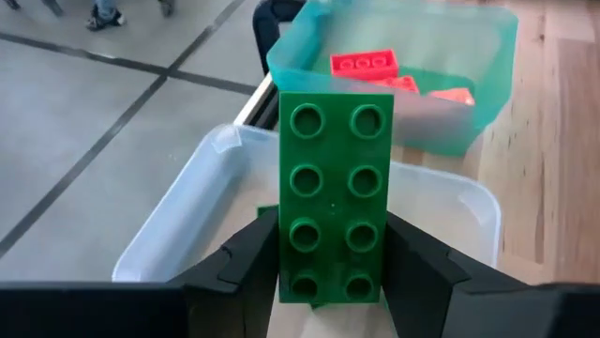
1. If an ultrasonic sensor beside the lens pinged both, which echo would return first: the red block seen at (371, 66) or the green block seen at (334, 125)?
the green block
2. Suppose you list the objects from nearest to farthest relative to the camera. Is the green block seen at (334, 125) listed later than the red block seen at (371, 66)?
no
